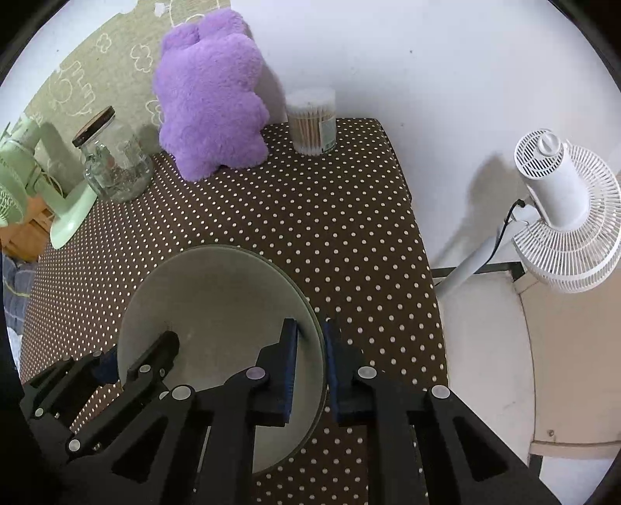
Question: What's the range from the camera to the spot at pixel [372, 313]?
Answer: Approx. 177 mm

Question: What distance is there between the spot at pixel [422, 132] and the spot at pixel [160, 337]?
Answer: Approx. 446 mm

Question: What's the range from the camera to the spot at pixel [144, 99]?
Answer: Approx. 238 mm

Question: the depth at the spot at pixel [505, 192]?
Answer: Approx. 431 mm

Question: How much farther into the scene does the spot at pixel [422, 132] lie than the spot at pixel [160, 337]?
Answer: Approx. 199 mm

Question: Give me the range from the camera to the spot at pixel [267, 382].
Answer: Approx. 76 mm

